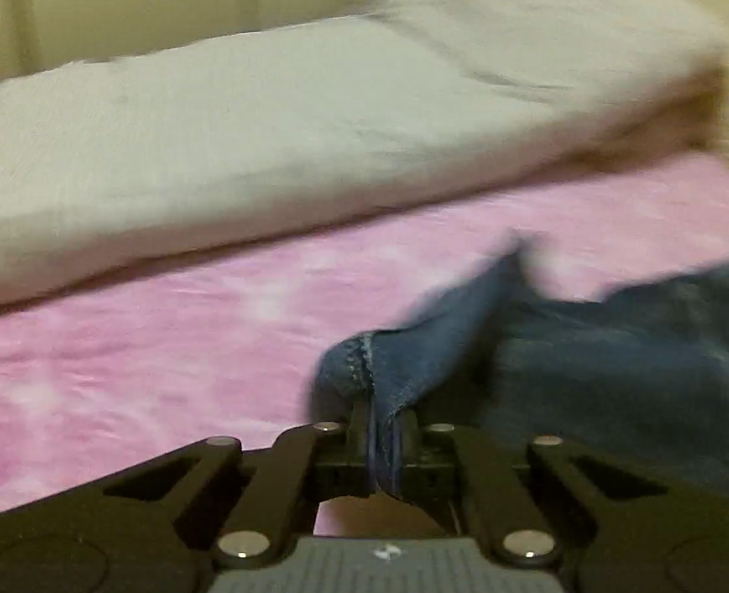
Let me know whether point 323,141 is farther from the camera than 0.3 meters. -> Yes
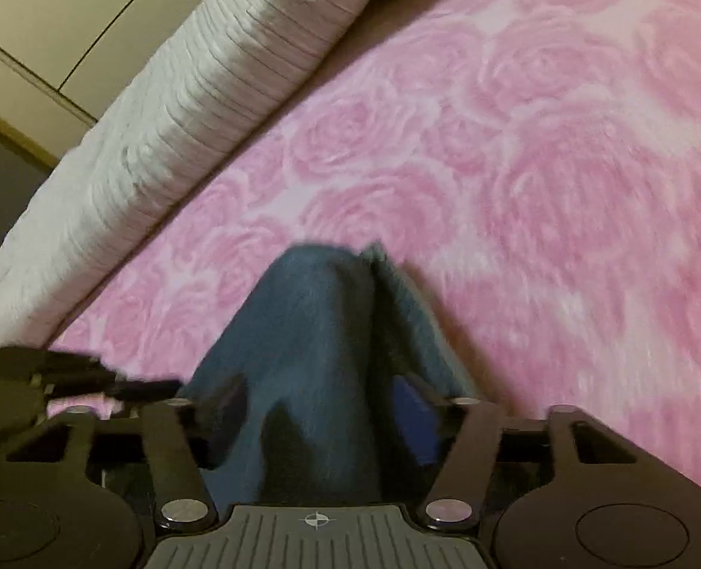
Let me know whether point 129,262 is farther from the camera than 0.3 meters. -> Yes
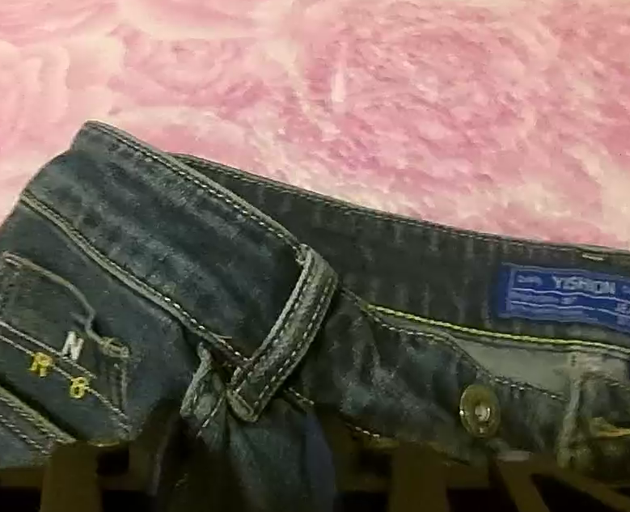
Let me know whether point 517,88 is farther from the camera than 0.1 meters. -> Yes
